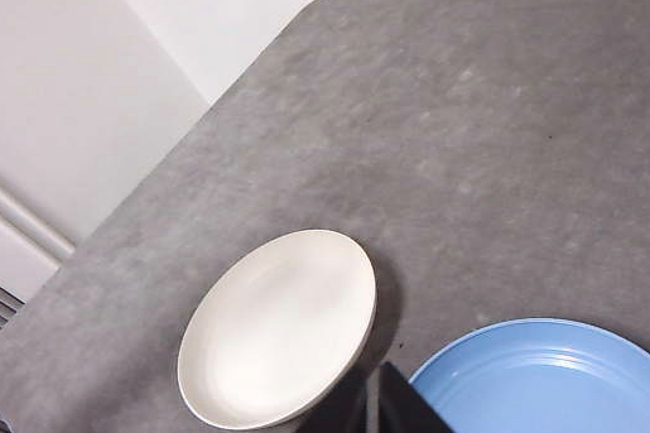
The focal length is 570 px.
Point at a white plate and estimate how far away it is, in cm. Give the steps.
Pixel: (279, 328)
Edge pixels: (198, 417), (356, 244)
Apparent size = √((356 - 198)² + (417 - 244)²) = 234 px
Real size ≈ 19.5 cm
Depth = focal length × real size / apparent size = 570 × 19.5 / 234 = 47.5 cm
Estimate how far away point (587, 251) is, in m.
0.432
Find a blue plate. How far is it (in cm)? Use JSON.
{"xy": [566, 405], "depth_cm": 36.7}
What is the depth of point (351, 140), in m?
0.664
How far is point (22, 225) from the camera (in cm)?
128.6
